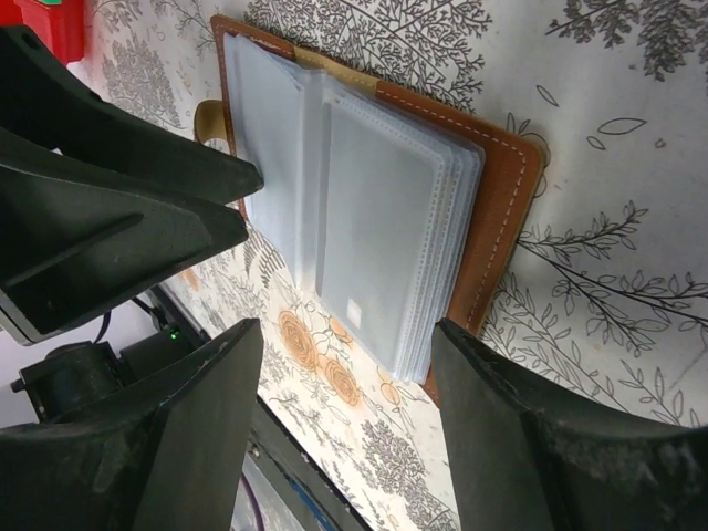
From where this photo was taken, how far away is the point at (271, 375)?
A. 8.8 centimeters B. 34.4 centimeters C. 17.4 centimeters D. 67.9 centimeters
B.
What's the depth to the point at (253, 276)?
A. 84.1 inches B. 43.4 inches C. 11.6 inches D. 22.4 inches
C.
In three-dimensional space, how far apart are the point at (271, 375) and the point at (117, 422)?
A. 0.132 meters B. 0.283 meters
B.
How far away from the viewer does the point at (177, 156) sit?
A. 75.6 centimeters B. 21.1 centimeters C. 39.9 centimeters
B.
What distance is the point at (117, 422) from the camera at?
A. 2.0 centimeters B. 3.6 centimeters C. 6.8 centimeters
C.
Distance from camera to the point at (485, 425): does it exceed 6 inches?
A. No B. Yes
A.
